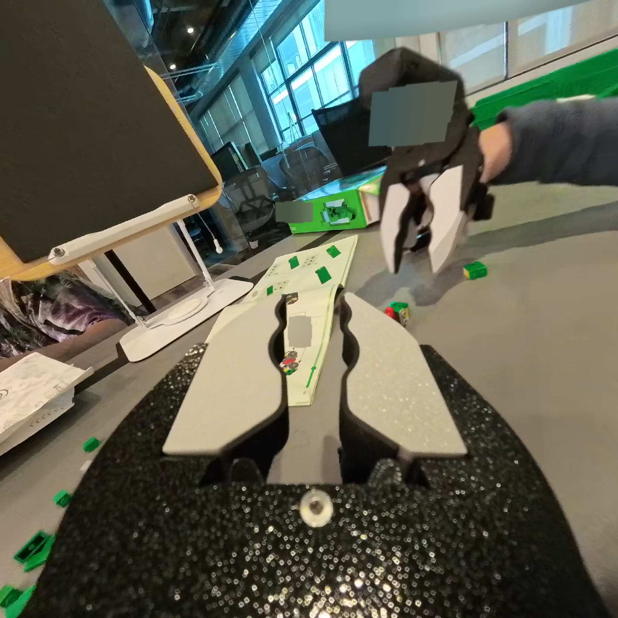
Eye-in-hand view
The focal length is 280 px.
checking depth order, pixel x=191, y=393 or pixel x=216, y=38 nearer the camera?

pixel x=191, y=393

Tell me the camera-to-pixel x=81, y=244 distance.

roughly 37.2 cm

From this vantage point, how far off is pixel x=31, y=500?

roughly 23.5 cm

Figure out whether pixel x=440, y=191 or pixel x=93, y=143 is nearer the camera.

pixel x=440, y=191

